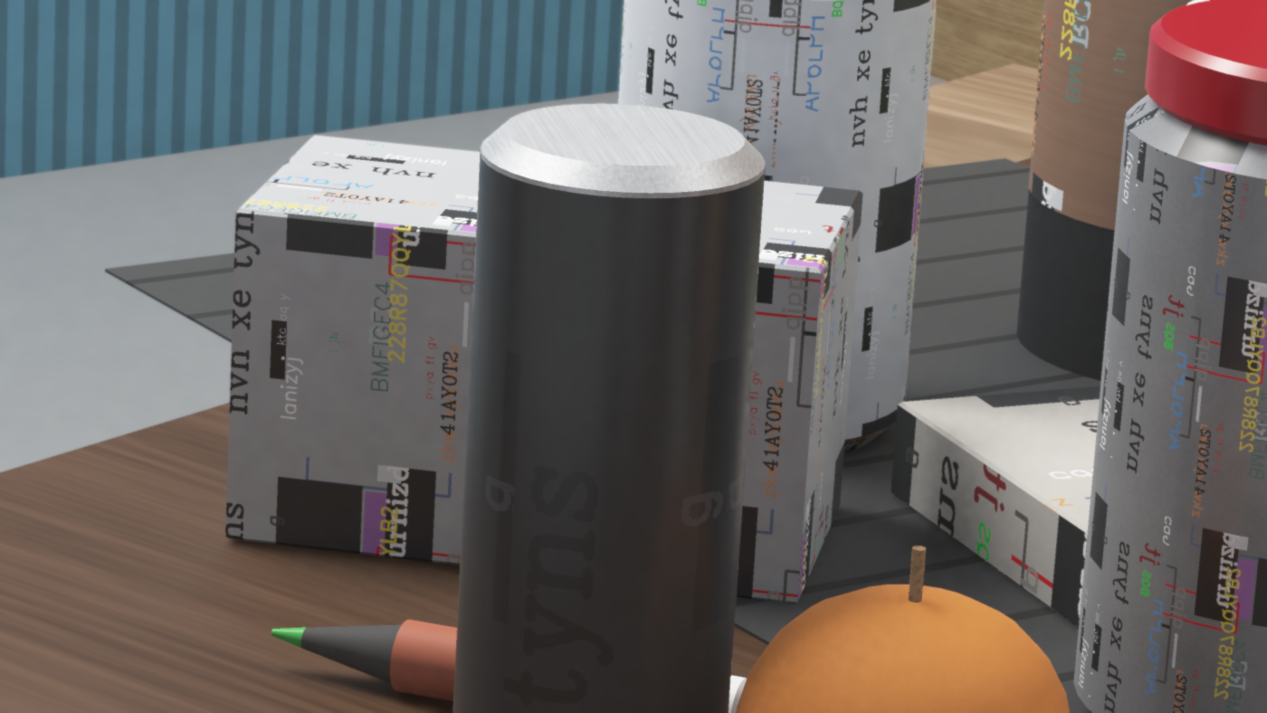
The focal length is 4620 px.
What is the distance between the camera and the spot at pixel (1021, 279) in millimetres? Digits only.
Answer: 1209
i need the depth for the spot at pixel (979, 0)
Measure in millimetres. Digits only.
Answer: 5308
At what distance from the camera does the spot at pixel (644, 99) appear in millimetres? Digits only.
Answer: 1088
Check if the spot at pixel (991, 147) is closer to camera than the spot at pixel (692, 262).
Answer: No.
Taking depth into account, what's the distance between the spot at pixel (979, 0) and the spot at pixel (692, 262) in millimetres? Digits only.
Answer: 4499
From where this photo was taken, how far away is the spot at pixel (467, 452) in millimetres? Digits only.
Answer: 872
